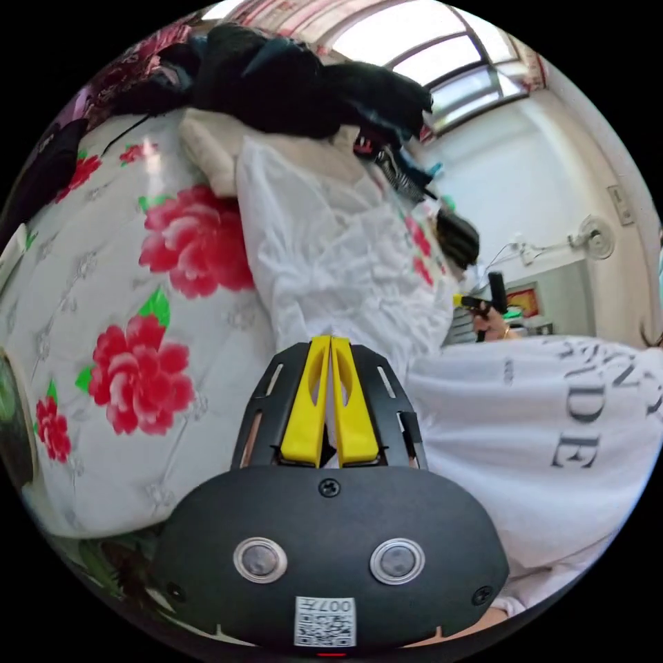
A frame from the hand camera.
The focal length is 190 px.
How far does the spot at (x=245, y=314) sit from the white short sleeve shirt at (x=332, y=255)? About 18.3 centimetres
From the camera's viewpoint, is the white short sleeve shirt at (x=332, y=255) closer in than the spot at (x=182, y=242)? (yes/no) No
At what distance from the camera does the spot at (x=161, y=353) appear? About 16.1 centimetres
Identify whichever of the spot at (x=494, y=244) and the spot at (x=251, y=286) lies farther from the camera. The spot at (x=494, y=244)
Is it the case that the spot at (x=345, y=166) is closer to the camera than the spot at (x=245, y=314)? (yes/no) No
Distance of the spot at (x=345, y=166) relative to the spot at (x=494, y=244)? About 211.3 centimetres
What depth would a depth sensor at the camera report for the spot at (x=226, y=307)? About 21.9 centimetres
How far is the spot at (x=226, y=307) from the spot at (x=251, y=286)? About 4.6 centimetres
